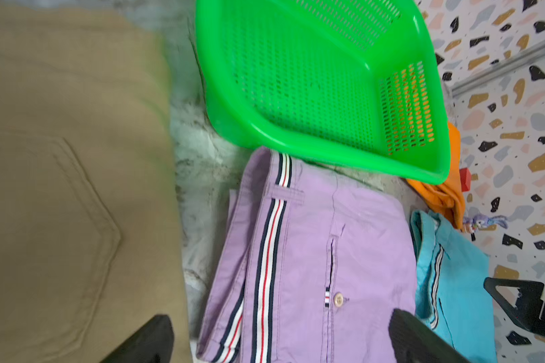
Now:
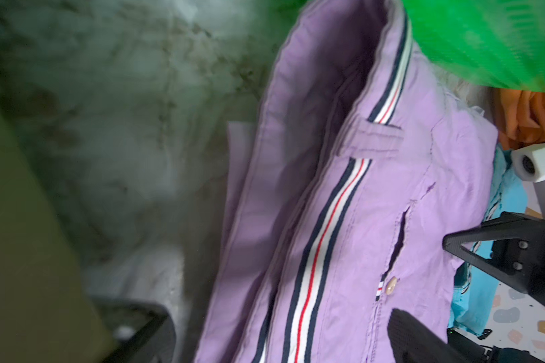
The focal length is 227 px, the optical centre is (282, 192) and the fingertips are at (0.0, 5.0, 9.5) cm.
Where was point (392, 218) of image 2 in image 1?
[320, 244]
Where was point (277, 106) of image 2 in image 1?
[245, 183]
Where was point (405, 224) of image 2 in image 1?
[333, 251]
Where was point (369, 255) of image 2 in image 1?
[309, 264]
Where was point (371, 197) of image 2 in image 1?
[294, 222]
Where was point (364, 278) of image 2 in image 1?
[308, 279]
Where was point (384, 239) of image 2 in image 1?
[319, 257]
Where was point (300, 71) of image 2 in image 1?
[253, 172]
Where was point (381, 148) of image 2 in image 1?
[289, 196]
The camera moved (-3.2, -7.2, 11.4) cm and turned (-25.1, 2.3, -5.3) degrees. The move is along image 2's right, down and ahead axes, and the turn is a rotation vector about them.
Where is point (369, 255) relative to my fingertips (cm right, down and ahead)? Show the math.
Same point in image 1: (309, 264)
Lens distortion: small
Corrected for the turn = (309, 264) rotated by (25.1, -2.3, 5.3) degrees = (297, 164)
Shift in y = 164 - 255 = -91 px
Pixels from centre = 164 - 192 = -28 px
Depth = (focal length * move down - pixels from centre * move ahead) / shift = (227 * (-7.2) - (-28) * 11.4) / (-91) = (-1634.4 - (-319.2)) / (-91) = -1315.2 / (-91) = 14.5 cm
Right of the camera ≈ 5.6 cm
Down from the camera ≈ 3.8 cm
Offset = (right, down, depth) - fingertips = (5.6, 3.8, 14.5) - (0.0, 5.0, 9.5) = (5.6, -1.2, 5.0) cm
Would the fingertips close on that exact spot? no
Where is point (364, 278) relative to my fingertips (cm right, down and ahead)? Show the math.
Same point in image 1: (308, 279)
Lens distortion: small
Corrected for the turn = (308, 279) rotated by (25.1, -2.3, 5.3) degrees = (294, 177)
Shift in y = 177 - 278 = -101 px
Pixels from centre = 177 - 192 = -15 px
Depth = (focal length * move down - pixels from centre * move ahead) / shift = (227 * (-7.2) - (-15) * 11.4) / (-101) = (-1634.4 - (-171)) / (-101) = -1463.4 / (-101) = 14.5 cm
Right of the camera ≈ 5.3 cm
Down from the camera ≈ 5.1 cm
Offset = (right, down, depth) - fingertips = (5.3, 5.1, 14.5) - (0.0, 5.0, 9.5) = (5.3, 0.1, 5.0) cm
Would the fingertips close on that exact spot? no
